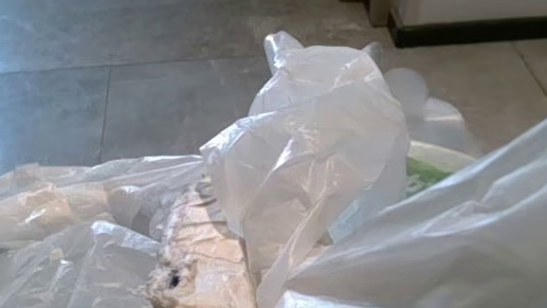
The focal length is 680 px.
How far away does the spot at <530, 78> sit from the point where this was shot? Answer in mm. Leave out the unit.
1387
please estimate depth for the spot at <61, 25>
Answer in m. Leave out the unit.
1.545
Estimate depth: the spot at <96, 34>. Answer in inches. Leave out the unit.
59.5
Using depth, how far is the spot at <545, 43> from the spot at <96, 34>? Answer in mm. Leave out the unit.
932
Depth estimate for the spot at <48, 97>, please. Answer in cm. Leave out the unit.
132.0
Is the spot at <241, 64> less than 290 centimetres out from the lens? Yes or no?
yes
